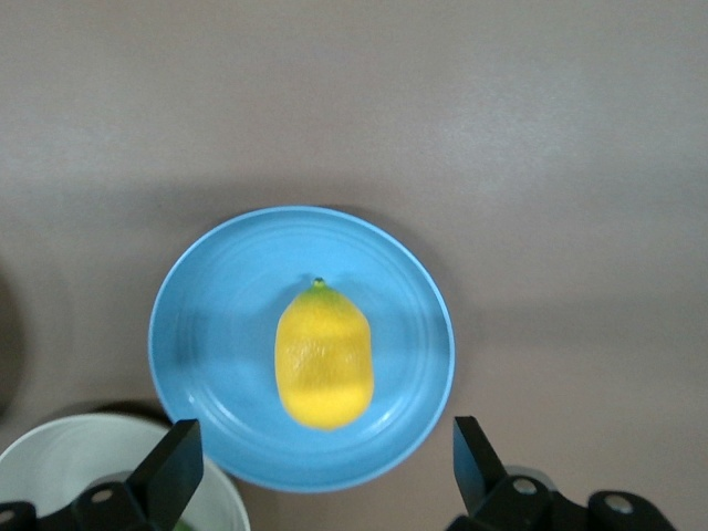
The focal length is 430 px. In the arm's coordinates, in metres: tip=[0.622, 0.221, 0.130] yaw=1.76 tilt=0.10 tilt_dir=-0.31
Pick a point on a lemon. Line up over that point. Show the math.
Lemon: pixel (323, 337)
Where the gripper would land: (342, 349)
Offset right in the picture ≈ -0.010 m
Offset up in the picture ≈ 0.006 m
Picture right, in the arm's axes = (cos(yaw), sin(yaw)) = (cos(1.76), sin(1.76)) = (-0.188, 0.982)
Picture up, in the arm's axes = (-sin(yaw), cos(yaw)) = (-0.982, -0.188)
Move = offset right × picture right + offset up × picture up = -0.010 × (-0.188, 0.982) + 0.006 × (-0.982, -0.188) = (-0.004, -0.011) m
Target = tip + move = (0.622, 0.221) + (-0.004, -0.011) = (0.618, 0.210) m
Distance to move = √((-0.004)² + (-0.011)²) = 0.012 m
Lined up before the move (within 0.02 m)? 0.012 < 0.02, so yes
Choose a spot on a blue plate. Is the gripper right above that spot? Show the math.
Blue plate: pixel (225, 295)
Where the gripper would land: (342, 349)
Offset right in the picture ≈ -0.080 m
Offset up in the picture ≈ 0.016 m
Picture right, in the arm's axes = (cos(yaw), sin(yaw)) = (cos(1.76), sin(1.76)) = (-0.188, 0.982)
Picture up, in the arm's axes = (-sin(yaw), cos(yaw)) = (-0.982, -0.188)
Move = offset right × picture right + offset up × picture up = -0.080 × (-0.188, 0.982) + 0.016 × (-0.982, -0.188) = (-0.001, -0.082) m
Target = tip + move = (0.622, 0.221) + (-0.001, -0.082) = (0.621, 0.139) m
Distance to move = √((-0.001)² + (-0.082)²) = 0.082 m
Lined up (within 0.02 m)? 0.082 ≥ 0.02, so no
